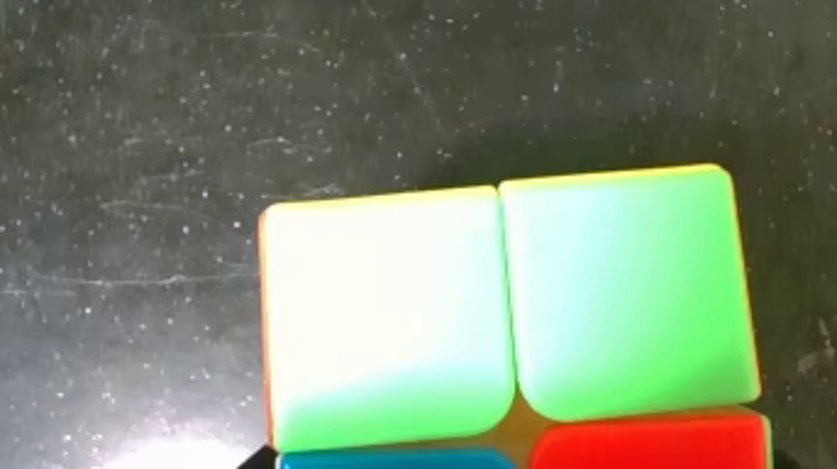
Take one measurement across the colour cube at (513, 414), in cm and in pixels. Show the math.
Real size ≈ 4.6 cm
Endpoints: (272, 424), (736, 405)
Size in the image = √((736 − 272)² + (424 − 405)²) = 464 px
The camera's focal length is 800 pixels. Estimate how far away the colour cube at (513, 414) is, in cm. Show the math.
Distance = focal length × real size ÷ size in the image = 800 × 4.6 ÷ 464 = 7.9 cm
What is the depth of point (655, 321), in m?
0.08
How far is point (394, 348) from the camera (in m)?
0.08
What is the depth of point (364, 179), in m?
0.13
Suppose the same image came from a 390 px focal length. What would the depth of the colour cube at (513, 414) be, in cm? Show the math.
Distance = focal length × real size ÷ size in the image = 390 × 4.6 ÷ 464 = 3.9 cm
